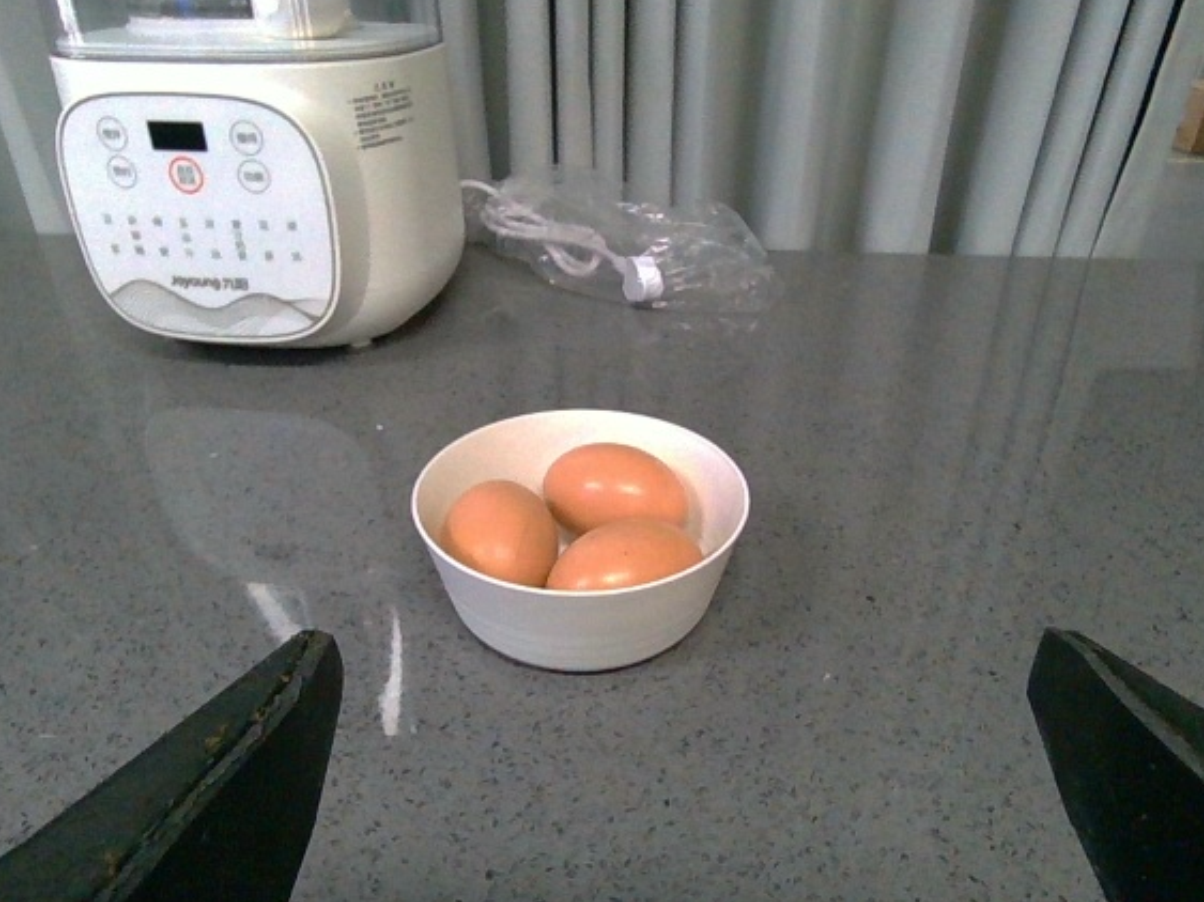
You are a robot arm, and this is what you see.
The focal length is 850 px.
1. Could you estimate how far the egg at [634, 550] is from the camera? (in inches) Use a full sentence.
Along the camera's viewing axis, the egg at [634, 550] is 10.8 inches out.
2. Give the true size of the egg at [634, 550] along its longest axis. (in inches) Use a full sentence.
At its longest, the egg at [634, 550] measures roughly 1.9 inches.
